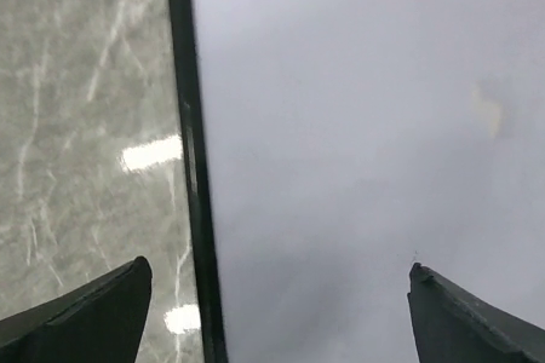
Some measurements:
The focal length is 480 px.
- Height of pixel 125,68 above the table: 0 inches
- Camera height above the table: 15 inches
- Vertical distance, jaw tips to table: 9 inches
